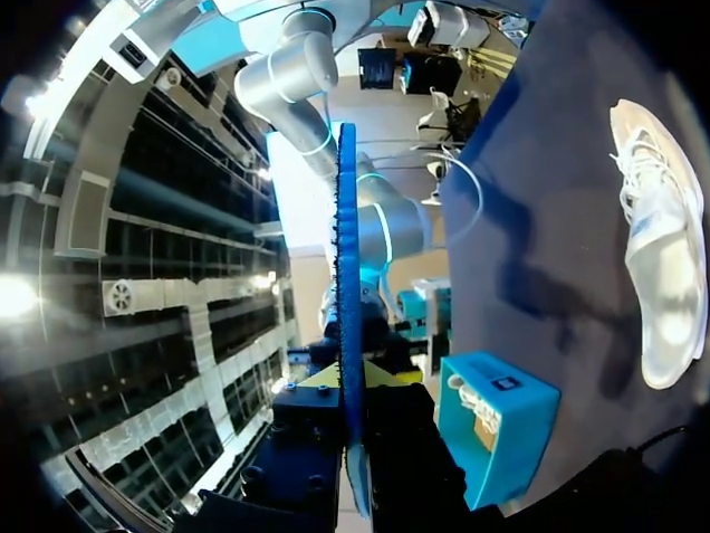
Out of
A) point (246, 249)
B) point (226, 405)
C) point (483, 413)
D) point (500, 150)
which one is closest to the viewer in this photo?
point (483, 413)

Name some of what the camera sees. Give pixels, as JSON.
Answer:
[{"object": "insole", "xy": [347, 267]}]

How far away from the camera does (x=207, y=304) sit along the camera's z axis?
162.08 inches

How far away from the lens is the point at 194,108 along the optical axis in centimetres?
329.1

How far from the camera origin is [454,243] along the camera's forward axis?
86.1cm

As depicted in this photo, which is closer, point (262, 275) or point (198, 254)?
point (198, 254)

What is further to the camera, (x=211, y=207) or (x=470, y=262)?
(x=211, y=207)

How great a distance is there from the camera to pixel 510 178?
0.427m

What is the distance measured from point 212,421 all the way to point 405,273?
4.932m

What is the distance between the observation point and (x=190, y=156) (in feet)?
11.542

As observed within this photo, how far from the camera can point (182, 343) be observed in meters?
3.340

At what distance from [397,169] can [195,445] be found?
18.913ft

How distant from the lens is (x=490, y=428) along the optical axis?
1.178 feet

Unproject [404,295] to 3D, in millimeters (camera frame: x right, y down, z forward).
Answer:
(381, 222, 1778)

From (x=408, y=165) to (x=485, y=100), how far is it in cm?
100.6

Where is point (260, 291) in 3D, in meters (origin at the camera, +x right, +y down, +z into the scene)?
(-2.505, 0.645, 5.909)

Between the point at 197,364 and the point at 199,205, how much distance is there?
3173 millimetres

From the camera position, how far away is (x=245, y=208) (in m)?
5.275
